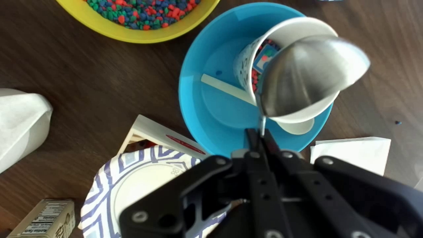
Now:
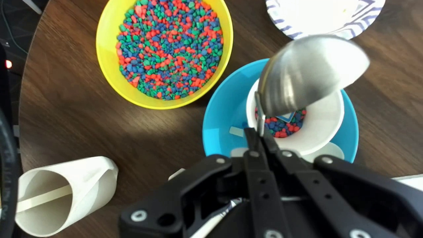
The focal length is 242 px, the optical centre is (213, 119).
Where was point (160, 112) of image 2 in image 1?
[115, 42]
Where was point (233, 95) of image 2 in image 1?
[215, 38]
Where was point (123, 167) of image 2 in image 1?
[59, 106]
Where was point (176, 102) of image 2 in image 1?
[145, 36]
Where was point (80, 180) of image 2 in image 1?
[4, 126]
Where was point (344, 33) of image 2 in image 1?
out of view
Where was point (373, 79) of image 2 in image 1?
hidden
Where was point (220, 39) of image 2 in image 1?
out of view
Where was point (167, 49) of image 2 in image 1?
out of view
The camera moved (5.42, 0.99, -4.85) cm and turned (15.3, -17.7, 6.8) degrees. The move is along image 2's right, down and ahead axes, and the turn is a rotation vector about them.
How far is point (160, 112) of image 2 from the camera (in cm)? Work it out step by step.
Match in image 1: (115, 42)
Lens distortion: small
Corrected for the turn = (115, 42) rotated by (-15.3, 17.7, -6.8) degrees = (193, 119)
Parallax in x = 193 - 160 = 33 px
Pixels from centre = 193 - 213 = -20 px
Depth = (focal length * move right - pixels from centre * move ahead) / parallax = (242 * 5.42 - (-20) * (-4.85)) / 33 = (1311.64 - 97) / 33 = 1214.64 / 33 = 36.8 cm
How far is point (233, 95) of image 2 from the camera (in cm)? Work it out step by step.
Match in image 1: (215, 38)
Lens distortion: small
Corrected for the turn = (215, 38) rotated by (-15.3, 17.7, -6.8) degrees = (285, 100)
Parallax in x = 285 - 233 = 52 px
Pixels from centre = 285 - 213 = 72 px
Depth = (focal length * move right - pixels from centre * move ahead) / parallax = (242 * 5.42 - 72 * (-4.85)) / 52 = (1311.64 - (-349.2)) / 52 = 1660.84 / 52 = 31.9 cm
